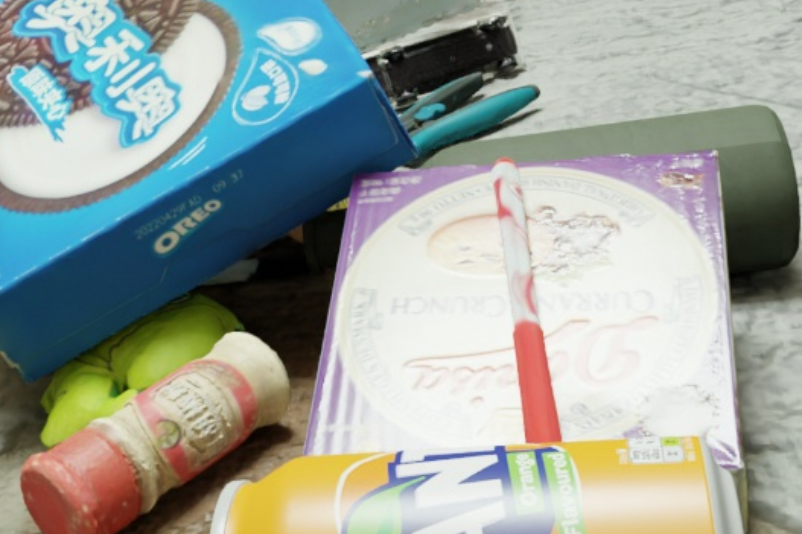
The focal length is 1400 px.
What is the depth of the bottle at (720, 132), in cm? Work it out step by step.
Endpoints: (303, 226), (799, 226)
Actual span ~ 21.8 cm
Span in pixels = 799 - 303 = 496 px
Distance = focal length * actual span / span in pixels = 1400 * 21.8 / 496 = 61.5 cm
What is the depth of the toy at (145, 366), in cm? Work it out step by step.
Endpoints: (40, 432), (235, 315)
Actual span ~ 9.7 cm
Span in pixels = sqrt((235 - 40)**2 + (432 - 315)**2) = 227 px
Distance = focal length * actual span / span in pixels = 1400 * 9.7 / 227 = 59.8 cm
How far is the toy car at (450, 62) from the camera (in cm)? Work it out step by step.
Endpoints: (376, 76), (515, 35)
Actual span ~ 9.1 cm
Span in pixels = sqrt((515 - 376)**2 + (76 - 35)**2) = 145 px
Distance = focal length * actual span / span in pixels = 1400 * 9.1 / 145 = 87.9 cm
